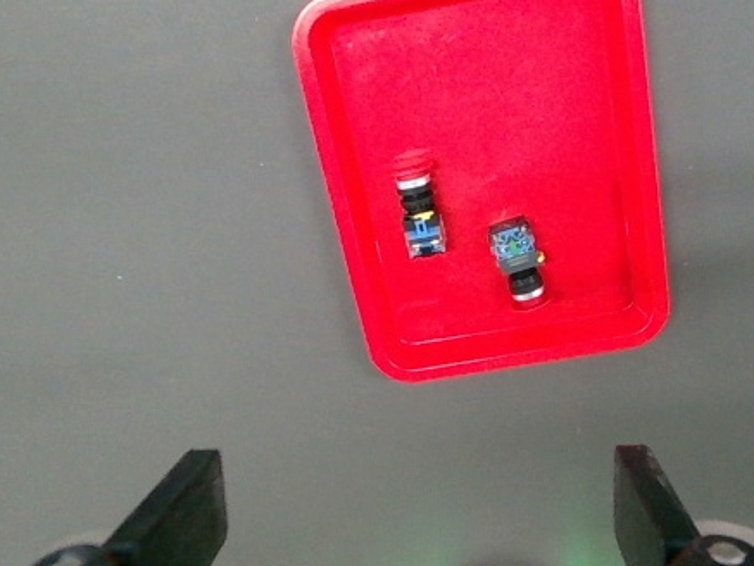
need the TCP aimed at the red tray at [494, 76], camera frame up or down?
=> Up from the camera's view.
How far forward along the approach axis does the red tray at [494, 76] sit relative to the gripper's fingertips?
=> 39.7 centimetres from the fingertips.
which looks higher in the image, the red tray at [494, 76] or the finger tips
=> In the image, the red tray at [494, 76] appears higher than the finger tips.
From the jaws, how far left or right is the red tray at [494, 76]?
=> 3.4 centimetres to the right, roughly.
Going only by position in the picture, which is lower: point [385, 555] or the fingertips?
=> In the picture, point [385, 555] appears lower than the fingertips.
